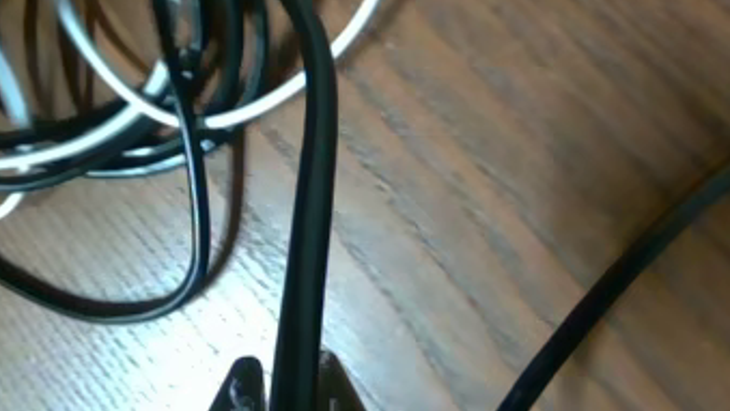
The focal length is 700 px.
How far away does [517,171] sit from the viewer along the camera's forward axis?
156mm

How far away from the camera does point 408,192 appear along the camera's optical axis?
0.533 ft

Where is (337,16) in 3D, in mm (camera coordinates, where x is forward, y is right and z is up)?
(164, -7, 45)

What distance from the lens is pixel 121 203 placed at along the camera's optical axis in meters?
0.182

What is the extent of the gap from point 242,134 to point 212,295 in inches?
1.66

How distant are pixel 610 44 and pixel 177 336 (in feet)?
0.407

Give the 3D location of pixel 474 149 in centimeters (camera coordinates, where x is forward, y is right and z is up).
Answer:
(15.8, 2.4, 1.2)

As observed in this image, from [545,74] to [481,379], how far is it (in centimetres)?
6.8

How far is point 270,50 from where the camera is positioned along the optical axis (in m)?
0.167

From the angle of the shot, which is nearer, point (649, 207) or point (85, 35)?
point (649, 207)

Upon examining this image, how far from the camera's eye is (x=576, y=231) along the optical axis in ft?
0.506

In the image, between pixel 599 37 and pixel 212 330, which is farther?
pixel 212 330

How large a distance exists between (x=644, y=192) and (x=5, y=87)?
0.164m

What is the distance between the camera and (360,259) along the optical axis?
0.545 feet

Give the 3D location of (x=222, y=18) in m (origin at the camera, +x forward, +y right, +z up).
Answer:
(0.166, -0.035, 0.046)

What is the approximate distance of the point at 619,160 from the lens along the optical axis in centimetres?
15.1

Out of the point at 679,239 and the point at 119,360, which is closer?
the point at 679,239

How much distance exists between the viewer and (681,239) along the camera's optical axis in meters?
0.149

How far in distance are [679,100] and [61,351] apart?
167mm

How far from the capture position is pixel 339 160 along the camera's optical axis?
166mm

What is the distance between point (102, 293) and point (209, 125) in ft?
0.191
